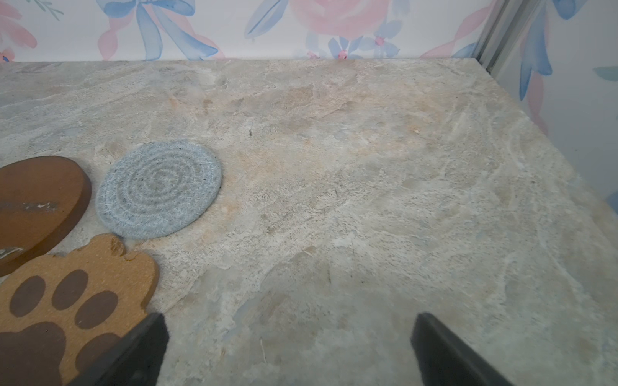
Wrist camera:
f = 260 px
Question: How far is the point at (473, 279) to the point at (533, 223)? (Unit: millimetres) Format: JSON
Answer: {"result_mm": 79}

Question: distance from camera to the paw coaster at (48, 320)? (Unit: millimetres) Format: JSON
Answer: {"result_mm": 150}

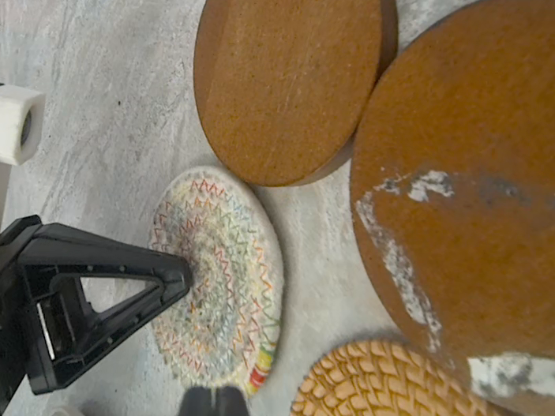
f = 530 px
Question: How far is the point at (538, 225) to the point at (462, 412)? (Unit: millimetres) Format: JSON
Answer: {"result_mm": 62}

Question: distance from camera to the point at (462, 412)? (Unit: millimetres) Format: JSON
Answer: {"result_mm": 183}

